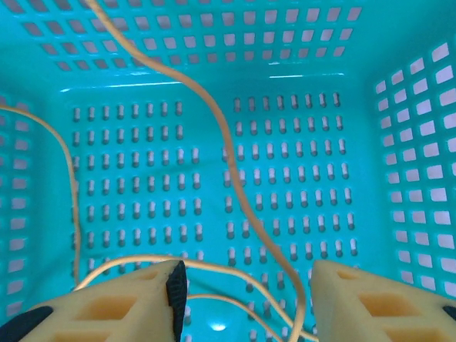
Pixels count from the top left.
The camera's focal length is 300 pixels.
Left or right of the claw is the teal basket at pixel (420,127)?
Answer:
right
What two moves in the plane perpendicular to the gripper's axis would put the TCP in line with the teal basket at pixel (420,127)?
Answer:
right by 85 mm, up by 22 mm
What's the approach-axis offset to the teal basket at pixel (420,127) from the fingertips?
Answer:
72 mm
